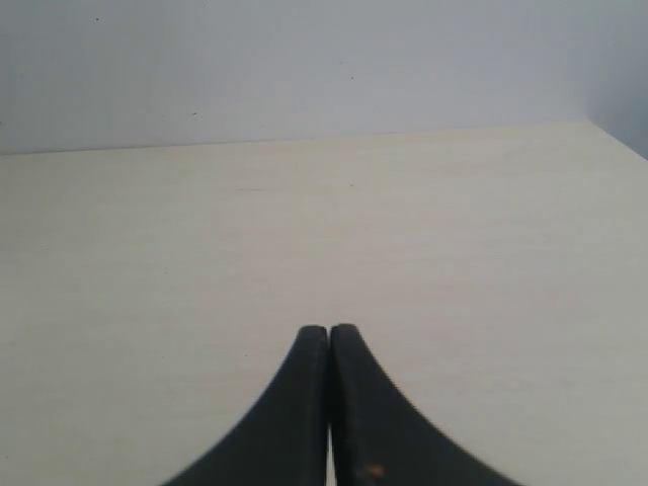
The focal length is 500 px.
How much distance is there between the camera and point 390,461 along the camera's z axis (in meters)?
0.066

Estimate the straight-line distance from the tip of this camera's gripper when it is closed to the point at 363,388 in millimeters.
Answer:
34

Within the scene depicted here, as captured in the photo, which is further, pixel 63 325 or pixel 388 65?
pixel 388 65

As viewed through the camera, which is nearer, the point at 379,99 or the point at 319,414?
the point at 319,414

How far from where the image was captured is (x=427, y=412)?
1.038 ft

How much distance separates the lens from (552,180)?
57.6 cm

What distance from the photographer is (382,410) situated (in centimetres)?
8.0

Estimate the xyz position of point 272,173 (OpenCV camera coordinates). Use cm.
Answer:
(-6.0, -6.0, 60.3)

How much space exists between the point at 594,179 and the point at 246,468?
61.3cm

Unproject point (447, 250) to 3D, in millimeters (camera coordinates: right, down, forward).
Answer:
(116, 26, 463)

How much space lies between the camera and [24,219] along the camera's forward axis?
1.707 feet

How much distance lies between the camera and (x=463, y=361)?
0.351 metres

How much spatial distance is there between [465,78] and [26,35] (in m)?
0.542

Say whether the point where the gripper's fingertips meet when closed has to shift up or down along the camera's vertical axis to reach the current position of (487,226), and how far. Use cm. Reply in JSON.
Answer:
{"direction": "up", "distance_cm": 3.0}

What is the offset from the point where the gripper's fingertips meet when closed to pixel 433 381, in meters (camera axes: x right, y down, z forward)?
(0.073, 0.073, 0.217)

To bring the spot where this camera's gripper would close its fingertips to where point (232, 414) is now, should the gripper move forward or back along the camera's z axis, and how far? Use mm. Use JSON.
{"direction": "forward", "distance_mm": 199}

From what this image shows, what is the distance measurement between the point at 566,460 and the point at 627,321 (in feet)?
0.479

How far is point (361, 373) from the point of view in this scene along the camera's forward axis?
3.63 inches

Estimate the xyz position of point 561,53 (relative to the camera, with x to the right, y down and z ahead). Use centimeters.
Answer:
(30.8, -21.9, 64.9)

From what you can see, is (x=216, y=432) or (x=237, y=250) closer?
(x=216, y=432)

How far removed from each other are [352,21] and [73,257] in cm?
41.1

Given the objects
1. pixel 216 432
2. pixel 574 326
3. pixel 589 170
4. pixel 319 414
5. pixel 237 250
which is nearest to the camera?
pixel 319 414

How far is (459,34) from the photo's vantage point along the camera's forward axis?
62.8 centimetres

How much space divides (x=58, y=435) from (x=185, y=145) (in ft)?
1.448

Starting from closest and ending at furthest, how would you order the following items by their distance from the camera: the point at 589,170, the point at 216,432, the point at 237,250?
the point at 216,432 < the point at 237,250 < the point at 589,170

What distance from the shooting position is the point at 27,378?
0.346 m

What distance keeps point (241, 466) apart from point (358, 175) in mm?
544
